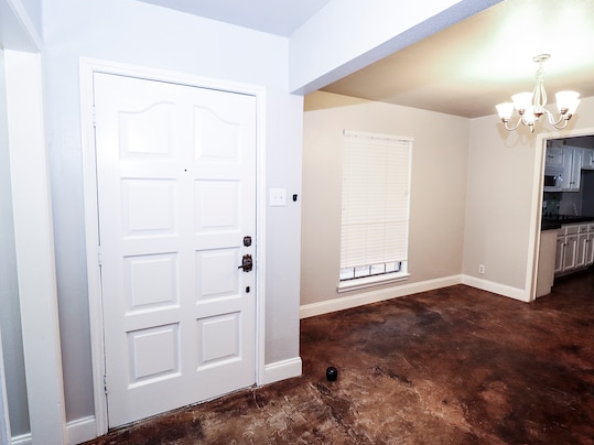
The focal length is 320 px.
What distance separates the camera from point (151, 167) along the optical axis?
192cm

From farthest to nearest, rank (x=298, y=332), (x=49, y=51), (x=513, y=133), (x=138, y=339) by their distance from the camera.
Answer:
(x=513, y=133) > (x=298, y=332) > (x=138, y=339) > (x=49, y=51)

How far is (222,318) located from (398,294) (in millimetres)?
2815

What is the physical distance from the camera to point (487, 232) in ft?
14.7

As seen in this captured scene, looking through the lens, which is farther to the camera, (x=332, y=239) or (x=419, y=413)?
(x=332, y=239)

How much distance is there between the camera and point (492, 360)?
107 inches

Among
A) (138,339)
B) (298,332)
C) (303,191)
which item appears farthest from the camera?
(303,191)

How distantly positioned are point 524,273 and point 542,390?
2183mm

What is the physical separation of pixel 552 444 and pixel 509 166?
11.2 ft

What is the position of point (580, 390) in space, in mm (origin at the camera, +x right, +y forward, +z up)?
(2068, 2274, -1227)

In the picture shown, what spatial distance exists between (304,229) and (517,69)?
240 centimetres

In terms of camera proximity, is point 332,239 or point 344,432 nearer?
point 344,432

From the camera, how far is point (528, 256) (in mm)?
4013

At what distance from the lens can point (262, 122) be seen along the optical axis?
2179mm

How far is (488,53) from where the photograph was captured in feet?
7.76

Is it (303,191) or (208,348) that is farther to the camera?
(303,191)

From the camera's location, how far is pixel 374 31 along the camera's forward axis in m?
1.50

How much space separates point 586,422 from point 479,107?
134 inches

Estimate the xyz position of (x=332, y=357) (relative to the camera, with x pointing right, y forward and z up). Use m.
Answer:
(0.31, 2.79, -1.17)

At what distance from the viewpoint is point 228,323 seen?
7.33 feet

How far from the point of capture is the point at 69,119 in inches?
68.5

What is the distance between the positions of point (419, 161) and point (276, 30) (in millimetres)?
2790

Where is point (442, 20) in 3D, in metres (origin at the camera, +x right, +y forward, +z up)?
(0.58, 1.26, 0.80)
